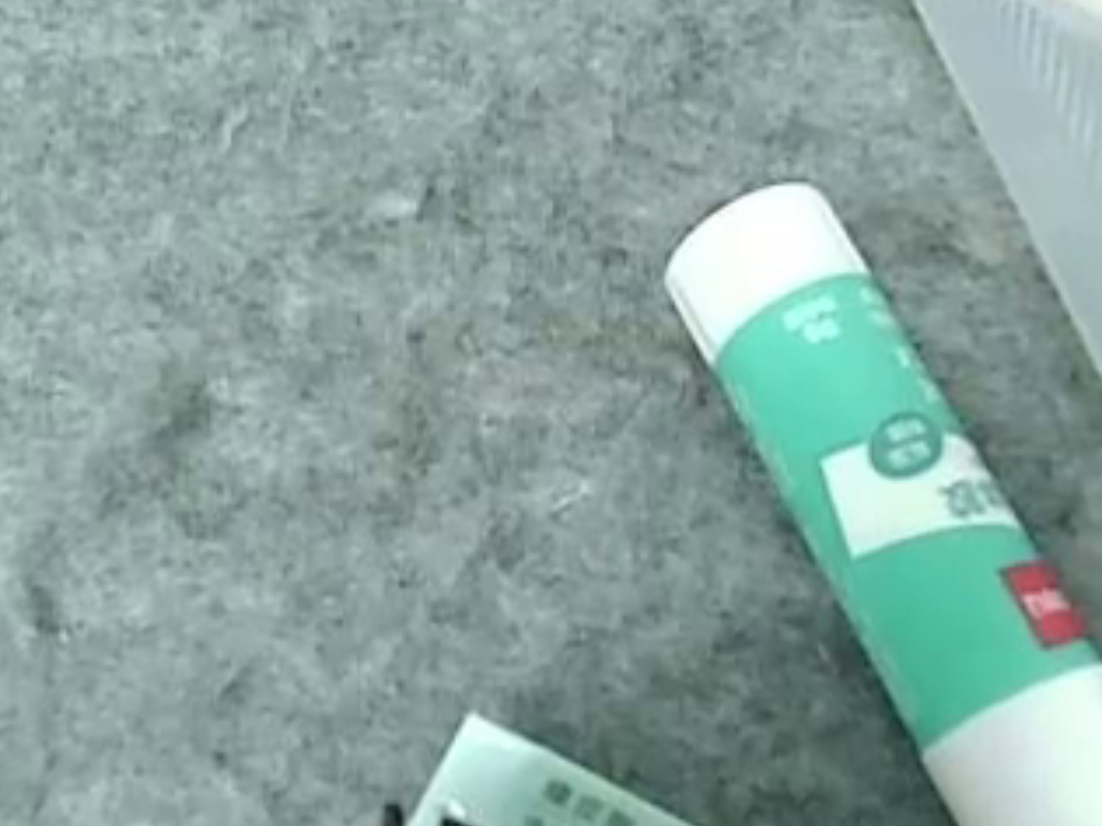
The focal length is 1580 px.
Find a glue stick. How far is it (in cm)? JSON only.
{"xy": [1054, 785], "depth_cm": 14.4}
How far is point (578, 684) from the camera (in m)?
0.17
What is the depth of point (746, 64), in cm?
19.6
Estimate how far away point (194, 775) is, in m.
0.17
